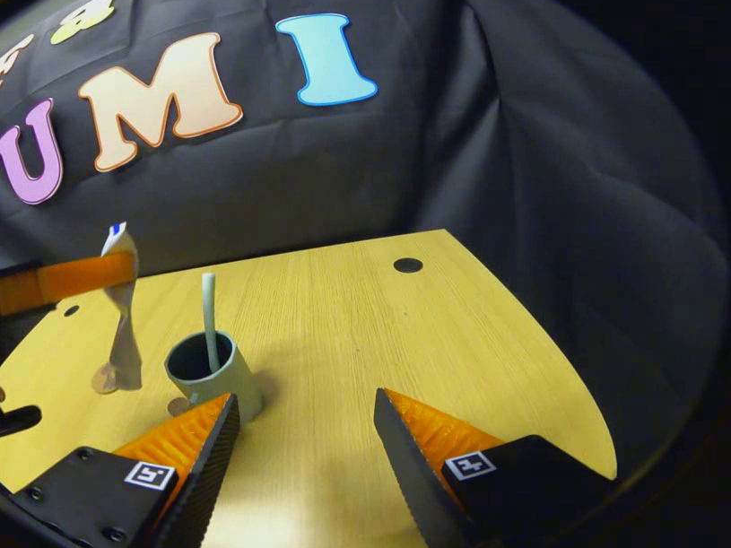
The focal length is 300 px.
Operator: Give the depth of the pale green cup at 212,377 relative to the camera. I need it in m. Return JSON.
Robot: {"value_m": 0.208}
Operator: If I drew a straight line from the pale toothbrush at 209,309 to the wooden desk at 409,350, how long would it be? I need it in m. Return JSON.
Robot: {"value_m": 0.243}
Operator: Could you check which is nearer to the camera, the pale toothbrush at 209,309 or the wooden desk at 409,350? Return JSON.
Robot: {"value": "pale toothbrush"}
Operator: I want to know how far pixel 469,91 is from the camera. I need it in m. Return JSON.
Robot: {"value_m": 0.551}
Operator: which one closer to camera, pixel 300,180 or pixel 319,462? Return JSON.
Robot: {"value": "pixel 319,462"}
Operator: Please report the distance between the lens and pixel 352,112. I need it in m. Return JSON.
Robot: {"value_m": 0.521}
